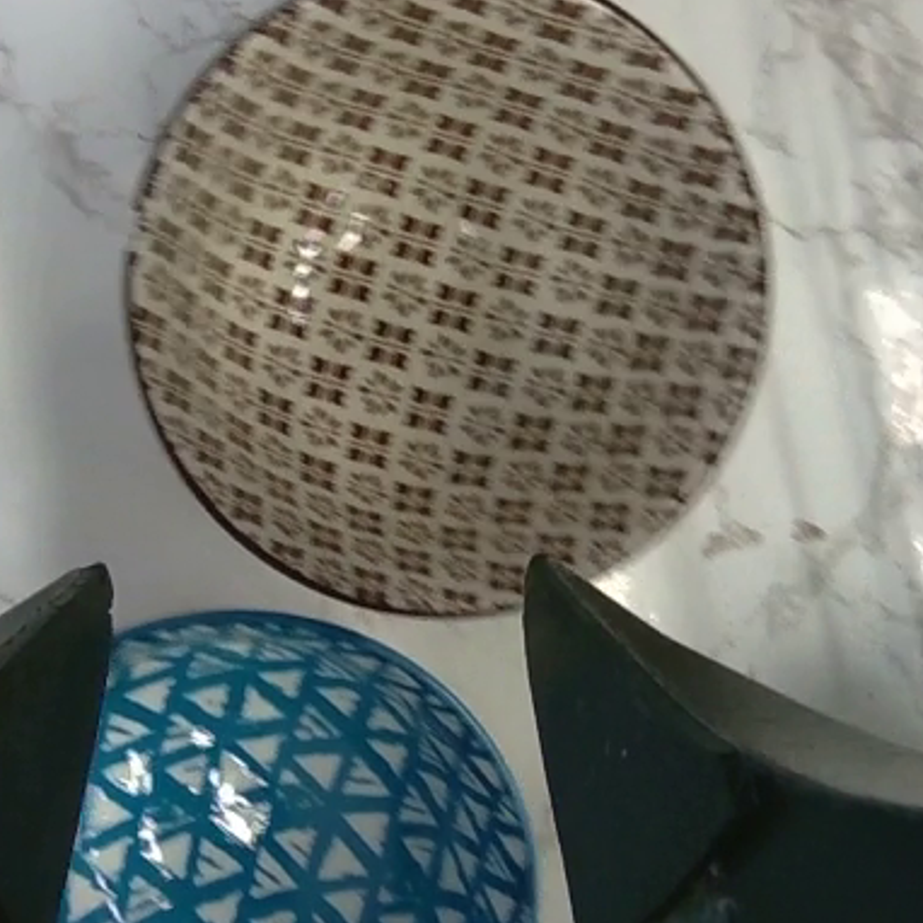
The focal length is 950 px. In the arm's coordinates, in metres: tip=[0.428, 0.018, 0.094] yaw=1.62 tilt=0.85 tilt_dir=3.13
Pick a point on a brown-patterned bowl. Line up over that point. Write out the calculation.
Brown-patterned bowl: at (448, 257)
Spot straight below the gripper: (309, 569)
Offset right in the picture ≈ 0.034 m
Offset up in the picture ≈ 0.064 m
Picture right, in the arm's axes = (cos(yaw), sin(yaw)) = (cos(1.62), sin(1.62)) = (-0.049, 0.999)
Picture up, in the arm's axes = (-sin(yaw), cos(yaw)) = (-0.999, -0.049)
Move = offset right × picture right + offset up × picture up = 0.034 × (-0.049, 0.999) + 0.064 × (-0.999, -0.049) = (-0.066, 0.031) m
Goal = tip + move = (0.428, 0.018) + (-0.066, 0.031) = (0.362, 0.049) m
Length of the move = √((-0.066)² + 0.031²) = 0.073 m
Lined up before the move (within 0.02 m)? 0.073 ≥ 0.02, so no
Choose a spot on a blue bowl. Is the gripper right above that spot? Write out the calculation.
Blue bowl: at (303, 868)
Spot straight below the gripper: (309, 569)
Offset right in the picture ≈ 0.000 m
Offset up in the picture ≈ -0.077 m
Picture right, in the arm's axes = (cos(yaw), sin(yaw)) = (cos(1.62), sin(1.62)) = (-0.049, 0.999)
Picture up, in the arm's axes = (-sin(yaw), cos(yaw)) = (-0.999, -0.049)
Move = offset right × picture right + offset up × picture up = 0.000 × (-0.049, 0.999) + (-0.077) × (-0.999, -0.049) = (0.077, 0.004) m
Goal = tip + move = (0.428, 0.018) + (0.077, 0.004) = (0.505, 0.022) m
Length of the move = √(0.077² + 0.004²) = 0.077 m
Lined up (within 0.02 m)? 0.077 ≥ 0.02, so no
